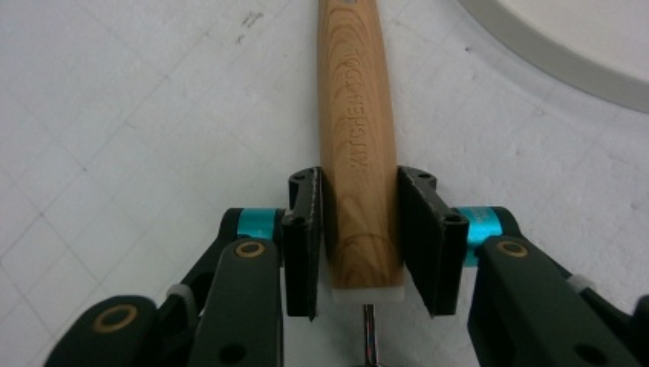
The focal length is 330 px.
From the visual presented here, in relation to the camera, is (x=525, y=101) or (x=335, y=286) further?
(x=525, y=101)

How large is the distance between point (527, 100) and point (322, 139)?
0.068 metres

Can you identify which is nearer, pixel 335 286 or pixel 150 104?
pixel 335 286

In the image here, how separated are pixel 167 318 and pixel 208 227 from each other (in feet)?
0.188

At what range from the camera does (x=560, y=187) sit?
101 millimetres

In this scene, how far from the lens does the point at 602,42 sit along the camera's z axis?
9.6 centimetres

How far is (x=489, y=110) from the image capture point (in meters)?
0.109

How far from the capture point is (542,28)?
0.329 ft

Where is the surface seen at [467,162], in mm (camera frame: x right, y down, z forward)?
(47, -7, 107)

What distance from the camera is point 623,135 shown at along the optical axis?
0.101m

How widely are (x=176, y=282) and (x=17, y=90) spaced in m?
0.114

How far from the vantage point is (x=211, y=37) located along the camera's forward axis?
13.2 cm

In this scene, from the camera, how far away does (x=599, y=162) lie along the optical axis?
10.0 centimetres

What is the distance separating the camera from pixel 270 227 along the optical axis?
81 mm

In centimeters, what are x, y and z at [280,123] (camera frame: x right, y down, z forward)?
(-1.5, -2.2, 12.0)

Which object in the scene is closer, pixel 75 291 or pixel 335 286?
pixel 335 286

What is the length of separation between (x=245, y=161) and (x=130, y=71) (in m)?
0.066
